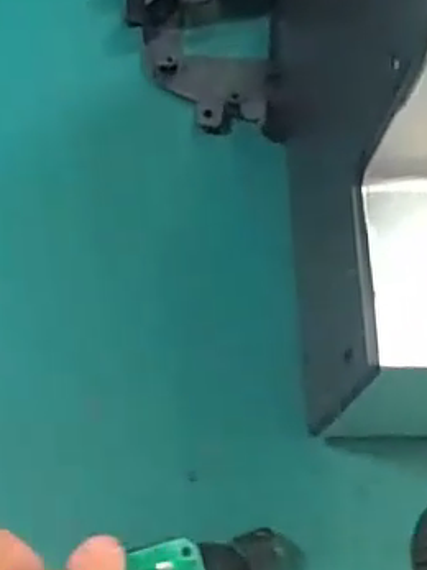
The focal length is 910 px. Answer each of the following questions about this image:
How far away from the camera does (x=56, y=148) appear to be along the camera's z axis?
350 millimetres

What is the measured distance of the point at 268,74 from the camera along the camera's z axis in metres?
0.35

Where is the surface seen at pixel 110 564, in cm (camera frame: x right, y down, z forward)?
(-2.8, 7.7, 24.5)

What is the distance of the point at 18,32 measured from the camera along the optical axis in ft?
1.19

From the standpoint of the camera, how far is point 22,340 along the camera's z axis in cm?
31.8

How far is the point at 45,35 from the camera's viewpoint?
365 millimetres

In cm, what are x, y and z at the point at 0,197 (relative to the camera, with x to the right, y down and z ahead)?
(-8.0, -3.3, 33.7)

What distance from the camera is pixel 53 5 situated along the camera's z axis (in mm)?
368

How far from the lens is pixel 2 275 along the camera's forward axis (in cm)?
32.6

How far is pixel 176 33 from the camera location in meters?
0.36

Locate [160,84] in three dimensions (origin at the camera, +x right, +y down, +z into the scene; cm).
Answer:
(-2.1, -7.7, 35.9)

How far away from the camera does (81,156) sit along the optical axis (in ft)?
1.15

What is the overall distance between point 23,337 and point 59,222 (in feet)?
0.16
